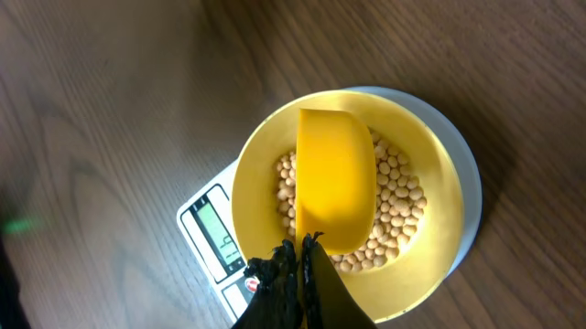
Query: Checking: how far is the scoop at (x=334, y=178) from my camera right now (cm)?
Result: 11.8 cm
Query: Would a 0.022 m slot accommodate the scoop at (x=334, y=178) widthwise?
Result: No
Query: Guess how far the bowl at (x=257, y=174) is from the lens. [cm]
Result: 18.2 cm
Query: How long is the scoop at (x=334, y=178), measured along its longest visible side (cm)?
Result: 6.1 cm
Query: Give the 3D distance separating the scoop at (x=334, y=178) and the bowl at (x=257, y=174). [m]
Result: 0.074 m
